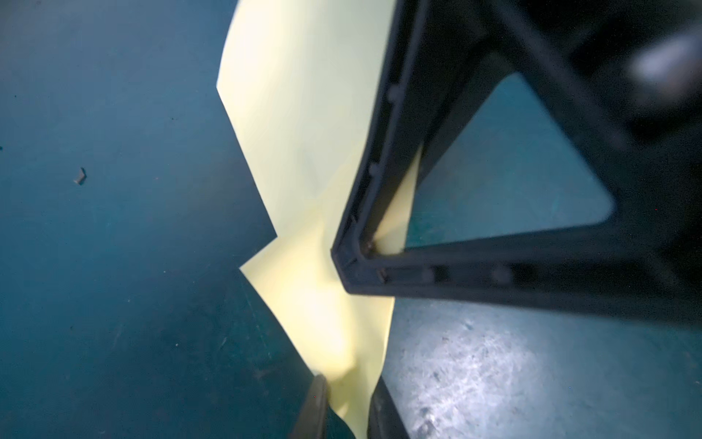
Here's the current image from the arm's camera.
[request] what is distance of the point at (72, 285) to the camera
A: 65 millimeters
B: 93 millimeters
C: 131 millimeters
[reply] C
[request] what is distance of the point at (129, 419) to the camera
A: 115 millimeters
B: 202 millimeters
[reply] A
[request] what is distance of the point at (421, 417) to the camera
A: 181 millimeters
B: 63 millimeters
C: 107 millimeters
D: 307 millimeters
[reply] C
